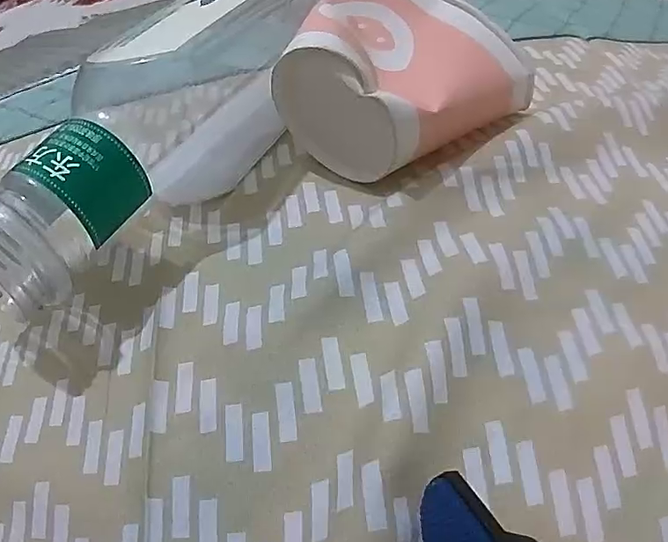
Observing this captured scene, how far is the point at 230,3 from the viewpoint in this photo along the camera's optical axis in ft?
0.579

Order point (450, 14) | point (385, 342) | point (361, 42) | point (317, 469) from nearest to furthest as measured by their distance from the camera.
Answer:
point (317, 469), point (385, 342), point (361, 42), point (450, 14)

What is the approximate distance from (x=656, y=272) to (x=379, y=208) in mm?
96

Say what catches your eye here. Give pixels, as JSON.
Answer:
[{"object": "empty clear plastic bottle", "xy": [101, 189]}]

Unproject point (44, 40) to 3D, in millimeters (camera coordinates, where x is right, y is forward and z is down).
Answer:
(-247, 414, -222)

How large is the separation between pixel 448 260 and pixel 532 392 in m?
0.048

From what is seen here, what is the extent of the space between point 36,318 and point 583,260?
0.597ft

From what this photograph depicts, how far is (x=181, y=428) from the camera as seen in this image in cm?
13.4

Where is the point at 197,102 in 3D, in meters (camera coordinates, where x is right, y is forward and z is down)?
(-0.042, 0.168, -0.056)

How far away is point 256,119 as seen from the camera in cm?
18.9

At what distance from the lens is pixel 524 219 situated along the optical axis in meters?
0.171

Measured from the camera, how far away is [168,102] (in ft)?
0.531

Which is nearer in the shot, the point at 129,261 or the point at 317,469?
the point at 317,469

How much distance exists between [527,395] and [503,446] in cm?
1.6

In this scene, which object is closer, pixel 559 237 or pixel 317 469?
pixel 317 469

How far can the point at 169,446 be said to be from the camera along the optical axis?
0.131 metres

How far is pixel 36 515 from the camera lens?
0.389 feet

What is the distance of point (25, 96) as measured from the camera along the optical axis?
31.5 centimetres
